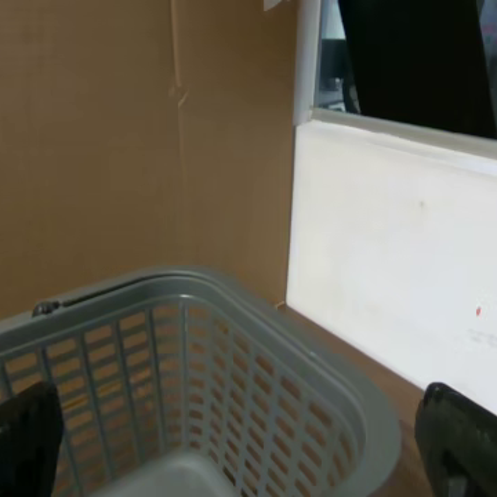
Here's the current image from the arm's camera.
To reach the grey basket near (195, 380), the hand has to go left.
In the pointing direction, the distance still to close between the jaws and the grey basket is 31 centimeters.
